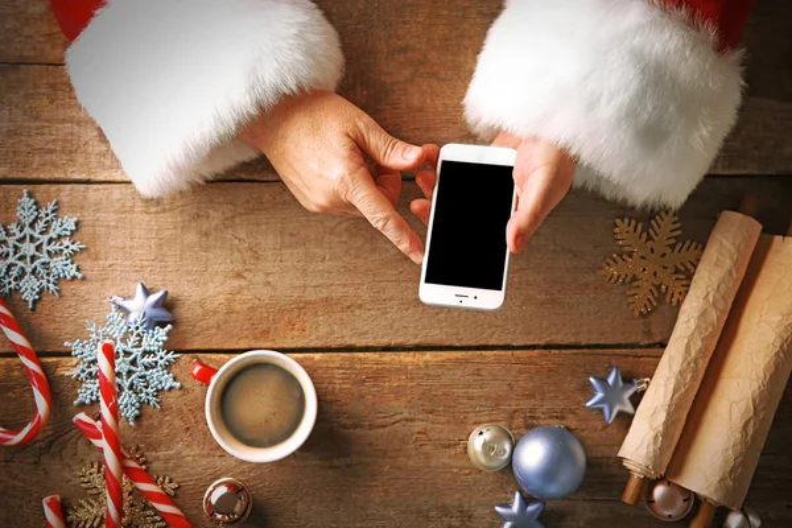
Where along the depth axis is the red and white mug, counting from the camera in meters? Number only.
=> 0.783
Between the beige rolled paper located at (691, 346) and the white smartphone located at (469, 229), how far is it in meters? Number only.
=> 0.227
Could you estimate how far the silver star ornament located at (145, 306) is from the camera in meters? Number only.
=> 0.824
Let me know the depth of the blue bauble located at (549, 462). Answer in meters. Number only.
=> 0.782
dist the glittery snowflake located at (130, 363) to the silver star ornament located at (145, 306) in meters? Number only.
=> 0.055
